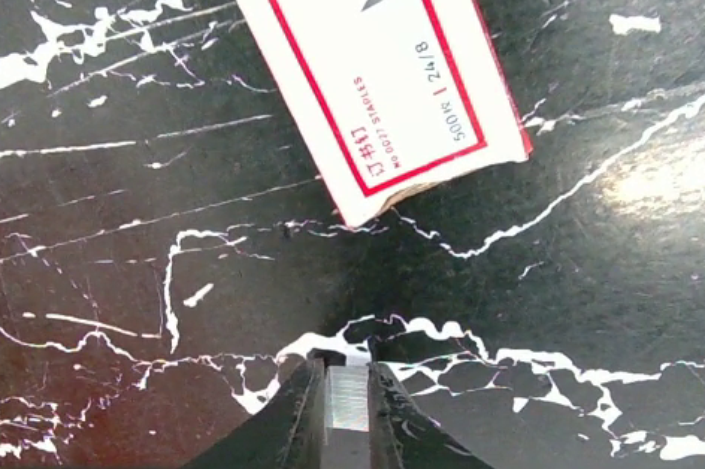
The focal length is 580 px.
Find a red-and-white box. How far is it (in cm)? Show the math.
Position in the image: (369, 30)
Opposite edges: (278, 83), (476, 6)
Apparent span = √((476 − 278)² + (83 − 6)²) = 212 px
Physical span ≈ 3.9 cm
Depth = focal length × physical span / apparent span = 580 × 3.9 / 212 = 10.7 cm
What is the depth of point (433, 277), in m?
0.136
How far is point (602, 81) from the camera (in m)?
0.110
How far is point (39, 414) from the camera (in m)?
0.188
